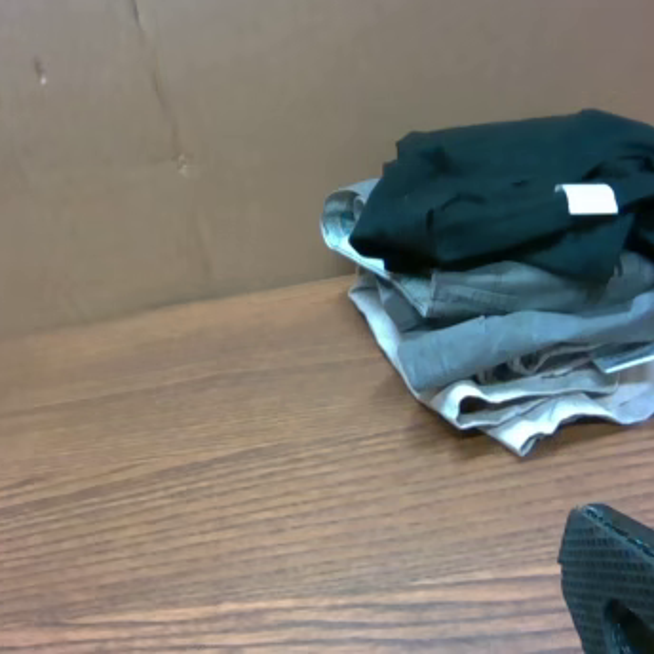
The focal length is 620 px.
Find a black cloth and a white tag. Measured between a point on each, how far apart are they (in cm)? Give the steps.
Black cloth: at (464, 210), depth ~ 37.0 cm
White tag: at (592, 196), depth ~ 35.3 cm
Offset in the image plane ~ 6.9 cm
Depth offset = 37.0 - 35.3 = 1.7 cm
Distance = sqrt(offset in the image plane**2 + depth offset**2) = sqrt(6.9**2 + 1.7**2) = 7.1 cm
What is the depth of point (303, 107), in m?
0.57
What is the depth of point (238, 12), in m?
0.53
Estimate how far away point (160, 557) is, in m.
0.34
